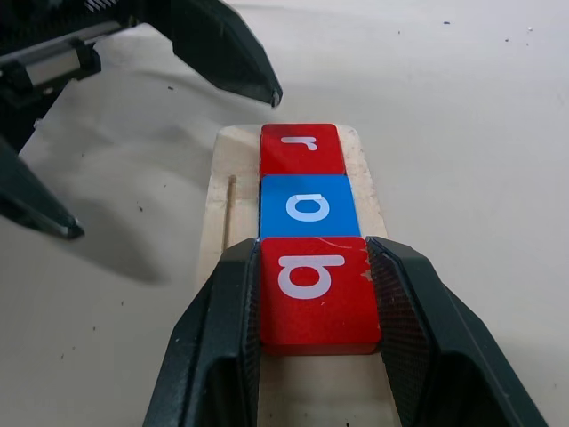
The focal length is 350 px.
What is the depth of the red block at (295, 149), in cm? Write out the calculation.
True size ≈ 3.1 cm
Edge pixels: (260, 151), (340, 147)
Size in the image = sqrt((340 - 260)^2 + (151 - 147)^2) = 80 px
Distance = focal length * true size / size in the image = 350 * 3.1 / 80 = 13.6 cm
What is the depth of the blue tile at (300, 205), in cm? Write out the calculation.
True size ≈ 3.1 cm
Edge pixels: (261, 206), (353, 204)
Size in the image = sqrt((353 - 261)^2 + (206 - 204)^2) = 92 px
Distance = focal length * true size / size in the image = 350 * 3.1 / 92 = 11.8 cm
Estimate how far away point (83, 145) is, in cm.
15.1
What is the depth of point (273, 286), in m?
0.091
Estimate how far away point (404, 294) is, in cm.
7.1
